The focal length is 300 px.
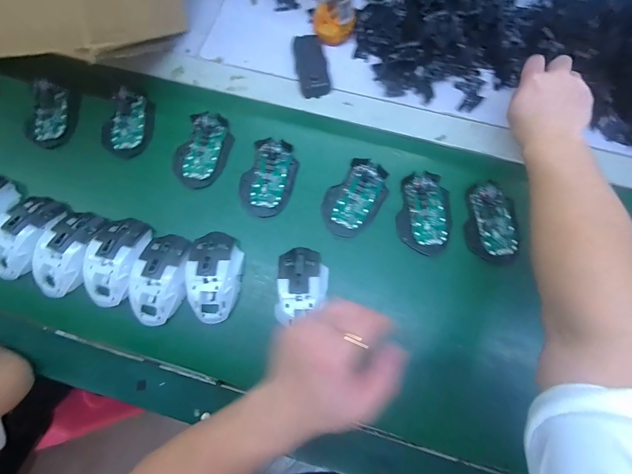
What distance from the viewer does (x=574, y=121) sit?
1.106ft

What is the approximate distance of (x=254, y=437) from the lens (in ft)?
0.86

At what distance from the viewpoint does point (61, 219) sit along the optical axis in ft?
1.36

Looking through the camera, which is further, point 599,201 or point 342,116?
point 342,116

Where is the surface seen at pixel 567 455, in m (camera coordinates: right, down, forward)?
(0.170, 0.148, 0.200)

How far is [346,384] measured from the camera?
254 mm

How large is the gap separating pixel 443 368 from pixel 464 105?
43.6 centimetres

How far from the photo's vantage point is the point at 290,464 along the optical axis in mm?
419

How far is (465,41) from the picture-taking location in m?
0.46

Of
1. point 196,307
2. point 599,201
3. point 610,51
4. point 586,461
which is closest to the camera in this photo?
point 586,461

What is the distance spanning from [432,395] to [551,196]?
0.38 meters

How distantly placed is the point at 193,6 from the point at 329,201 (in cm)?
41.5

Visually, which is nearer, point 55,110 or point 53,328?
point 53,328

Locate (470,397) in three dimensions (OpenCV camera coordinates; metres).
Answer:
(0.252, 0.262, 0.484)

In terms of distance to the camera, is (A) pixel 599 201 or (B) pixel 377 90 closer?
(A) pixel 599 201

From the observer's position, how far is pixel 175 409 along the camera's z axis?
1.239ft

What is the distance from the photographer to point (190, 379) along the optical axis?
1.242 feet

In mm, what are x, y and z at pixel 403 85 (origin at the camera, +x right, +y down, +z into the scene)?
(140, -240, 467)

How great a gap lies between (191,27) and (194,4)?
0.04m

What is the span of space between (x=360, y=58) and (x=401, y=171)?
21.0 centimetres

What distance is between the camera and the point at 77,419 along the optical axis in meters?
0.61

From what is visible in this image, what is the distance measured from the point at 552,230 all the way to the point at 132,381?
0.51 m

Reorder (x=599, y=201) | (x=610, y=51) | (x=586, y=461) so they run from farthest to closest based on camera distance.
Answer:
(x=610, y=51)
(x=599, y=201)
(x=586, y=461)
